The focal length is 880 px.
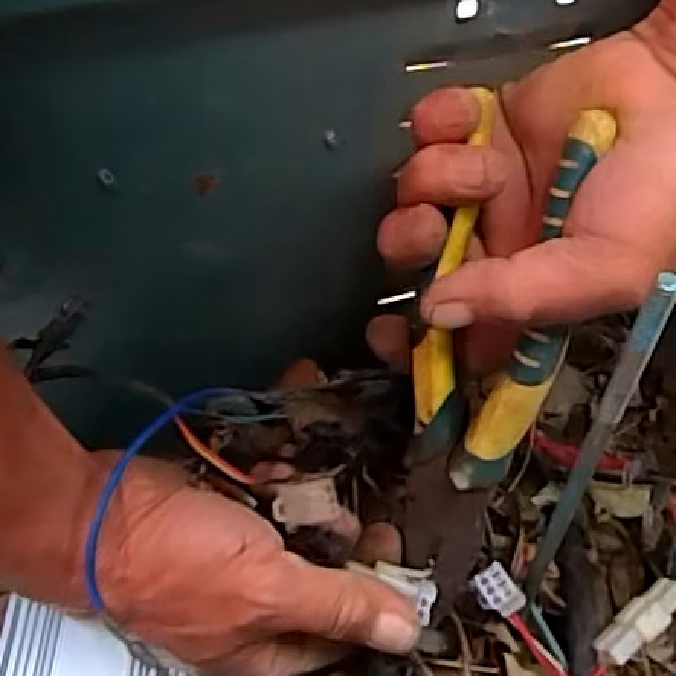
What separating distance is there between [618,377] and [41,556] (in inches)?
7.05

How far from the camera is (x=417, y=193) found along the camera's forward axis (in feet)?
0.991

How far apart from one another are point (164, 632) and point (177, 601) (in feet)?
0.045

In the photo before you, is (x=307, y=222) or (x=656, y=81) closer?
(x=656, y=81)

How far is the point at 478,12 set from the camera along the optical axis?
337mm

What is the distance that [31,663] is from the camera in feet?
1.213

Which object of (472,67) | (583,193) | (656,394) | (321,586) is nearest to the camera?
(583,193)

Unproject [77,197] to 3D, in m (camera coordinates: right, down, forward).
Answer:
(-0.094, -0.051, 0.319)

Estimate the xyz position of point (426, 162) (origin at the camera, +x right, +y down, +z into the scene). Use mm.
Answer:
(30, -60, 299)

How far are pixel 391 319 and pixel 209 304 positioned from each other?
97mm

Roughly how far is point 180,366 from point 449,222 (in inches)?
6.14

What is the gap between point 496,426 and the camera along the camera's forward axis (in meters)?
0.311

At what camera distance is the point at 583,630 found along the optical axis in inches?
14.77

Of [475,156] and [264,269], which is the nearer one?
[475,156]

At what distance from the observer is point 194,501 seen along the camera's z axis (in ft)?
0.959

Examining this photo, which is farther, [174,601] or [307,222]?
[307,222]

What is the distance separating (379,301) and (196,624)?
0.200m

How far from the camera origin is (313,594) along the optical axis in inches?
11.85

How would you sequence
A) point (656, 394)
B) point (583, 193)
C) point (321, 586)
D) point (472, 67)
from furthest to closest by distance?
point (656, 394)
point (472, 67)
point (321, 586)
point (583, 193)

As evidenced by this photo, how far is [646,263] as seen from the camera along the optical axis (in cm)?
26.7

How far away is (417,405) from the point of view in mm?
324

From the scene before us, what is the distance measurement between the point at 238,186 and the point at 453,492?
146 mm

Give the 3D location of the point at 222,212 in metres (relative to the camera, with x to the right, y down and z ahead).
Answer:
(-0.047, -0.051, 0.357)
